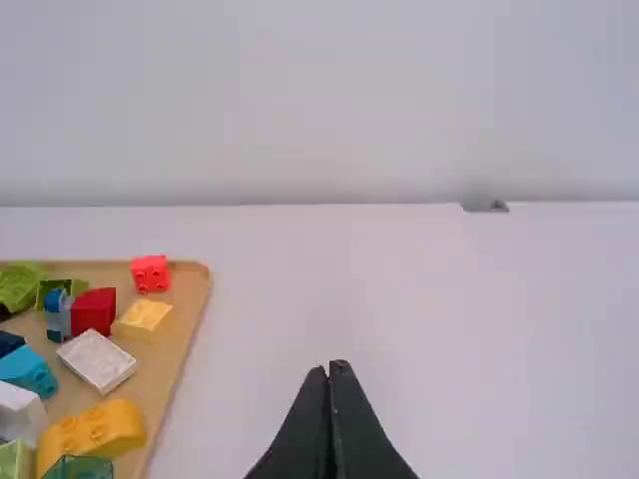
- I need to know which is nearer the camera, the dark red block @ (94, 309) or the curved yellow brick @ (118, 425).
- The curved yellow brick
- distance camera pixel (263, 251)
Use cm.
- 46.0 centimetres
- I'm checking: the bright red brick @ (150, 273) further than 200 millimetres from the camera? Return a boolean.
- True
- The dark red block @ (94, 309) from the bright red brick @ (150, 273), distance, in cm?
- 6.7 centimetres
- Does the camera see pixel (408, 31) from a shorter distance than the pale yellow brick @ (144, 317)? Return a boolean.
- False
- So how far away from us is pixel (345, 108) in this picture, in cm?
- 52.6 centimetres
